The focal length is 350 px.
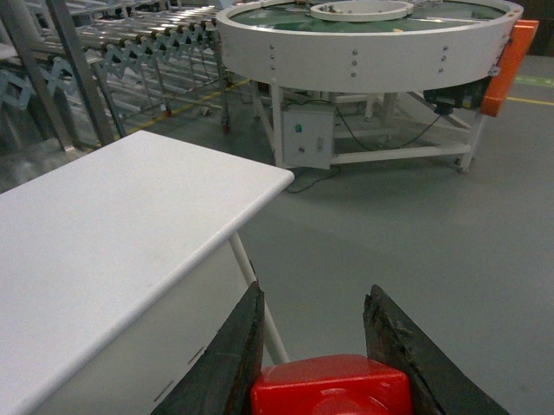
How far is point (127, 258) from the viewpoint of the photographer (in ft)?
1.754

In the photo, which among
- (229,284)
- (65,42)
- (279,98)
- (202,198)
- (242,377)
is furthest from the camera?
(279,98)

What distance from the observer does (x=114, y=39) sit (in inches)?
74.44

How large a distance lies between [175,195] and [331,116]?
1.240 m

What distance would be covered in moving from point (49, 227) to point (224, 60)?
160.9 cm

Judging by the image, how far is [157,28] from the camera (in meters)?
2.091

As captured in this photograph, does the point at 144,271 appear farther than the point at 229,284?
No

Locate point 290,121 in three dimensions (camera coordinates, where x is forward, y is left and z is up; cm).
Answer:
(178.2, -4.1, 48.7)

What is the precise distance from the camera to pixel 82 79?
3.598 ft

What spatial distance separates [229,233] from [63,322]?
262 millimetres

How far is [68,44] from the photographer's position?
3.388 feet

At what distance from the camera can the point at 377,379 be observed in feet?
0.256

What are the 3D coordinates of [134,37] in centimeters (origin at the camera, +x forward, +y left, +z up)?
(192.9, 82.6, 100.1)

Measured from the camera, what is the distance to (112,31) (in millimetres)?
2099

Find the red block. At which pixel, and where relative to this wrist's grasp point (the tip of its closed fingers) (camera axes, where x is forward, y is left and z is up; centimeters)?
(333, 388), offset (-3.3, -0.1, -1.1)

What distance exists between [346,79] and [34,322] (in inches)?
56.94

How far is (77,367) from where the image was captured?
1.340 ft

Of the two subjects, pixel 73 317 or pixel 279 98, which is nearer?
pixel 73 317
